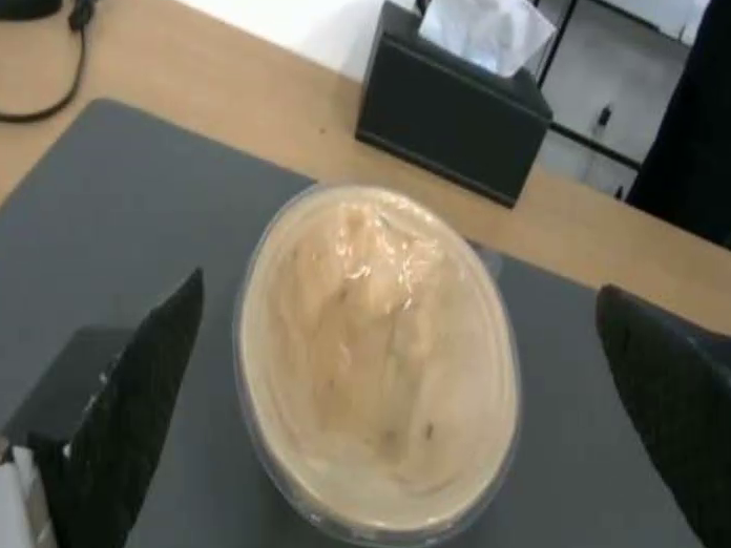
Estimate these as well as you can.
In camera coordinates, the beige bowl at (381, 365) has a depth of 32 cm.
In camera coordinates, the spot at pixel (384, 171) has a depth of 55 cm.
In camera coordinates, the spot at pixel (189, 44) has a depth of 59 cm.
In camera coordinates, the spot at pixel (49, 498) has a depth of 7 cm.
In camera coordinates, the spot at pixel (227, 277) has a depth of 36 cm.
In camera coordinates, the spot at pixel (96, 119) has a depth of 42 cm.
